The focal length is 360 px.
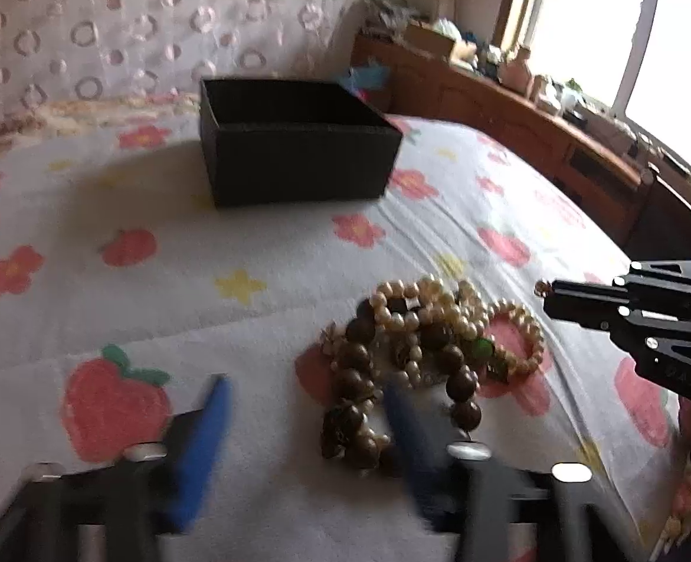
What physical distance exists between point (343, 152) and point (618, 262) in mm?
320

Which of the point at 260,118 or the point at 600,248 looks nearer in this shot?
the point at 260,118

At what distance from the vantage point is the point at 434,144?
39.2 centimetres

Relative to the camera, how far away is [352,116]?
28.4 cm

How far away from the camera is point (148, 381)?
12.8cm

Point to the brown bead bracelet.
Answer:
[362,356]

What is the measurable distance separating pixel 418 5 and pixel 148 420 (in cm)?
252.0

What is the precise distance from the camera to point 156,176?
23.4cm

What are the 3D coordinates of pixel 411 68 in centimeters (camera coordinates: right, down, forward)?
(37.1, -111.0, 165.0)

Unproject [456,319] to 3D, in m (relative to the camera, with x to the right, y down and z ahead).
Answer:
(0.052, 0.018, 0.163)

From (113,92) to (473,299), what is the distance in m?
2.069

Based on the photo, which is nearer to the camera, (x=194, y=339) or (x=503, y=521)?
(x=503, y=521)

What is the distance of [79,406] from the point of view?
4.33 inches

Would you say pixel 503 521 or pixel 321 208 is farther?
pixel 321 208

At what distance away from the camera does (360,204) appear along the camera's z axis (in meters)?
0.258

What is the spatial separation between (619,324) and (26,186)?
0.410 m

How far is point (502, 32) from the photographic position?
1.512 m

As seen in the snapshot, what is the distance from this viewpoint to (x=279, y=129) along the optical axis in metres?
0.195
